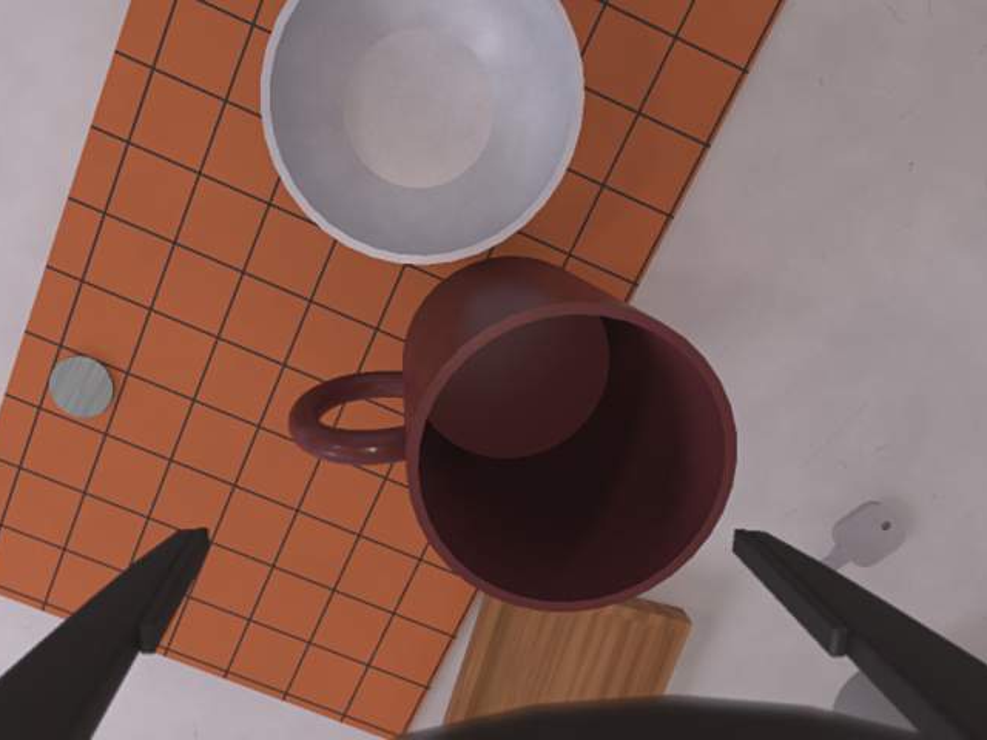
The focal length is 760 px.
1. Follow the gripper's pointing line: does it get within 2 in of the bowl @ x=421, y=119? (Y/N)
N
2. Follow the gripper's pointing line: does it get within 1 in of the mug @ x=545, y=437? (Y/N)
N
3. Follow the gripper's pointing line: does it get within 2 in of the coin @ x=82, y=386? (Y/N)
N
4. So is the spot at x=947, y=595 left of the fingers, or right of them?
right
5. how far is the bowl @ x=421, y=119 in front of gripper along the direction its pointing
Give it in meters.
about 0.160 m
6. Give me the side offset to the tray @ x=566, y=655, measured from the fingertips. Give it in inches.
2.4 in to the right
